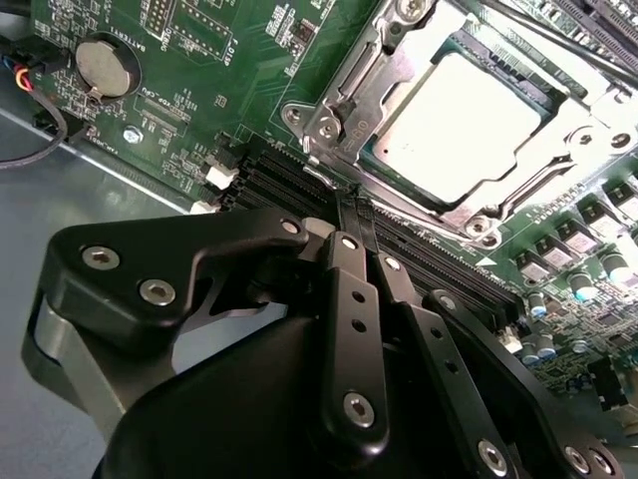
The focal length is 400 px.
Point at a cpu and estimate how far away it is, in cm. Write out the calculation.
Location: (467, 112)
Edge pixels: (419, 187), (499, 82)
Apparent size = √((499 - 419)² + (187 - 82)²) = 132 px
Physical size ≈ 4.2 cm
Distance from the camera = focal length × physical size / apparent size = 400 × 4.2 / 132 = 12.7 cm
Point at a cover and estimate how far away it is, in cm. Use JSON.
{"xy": [572, 124], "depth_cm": 12.1}
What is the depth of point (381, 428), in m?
0.062
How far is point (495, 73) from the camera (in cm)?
11.8
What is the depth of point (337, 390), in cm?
6.5
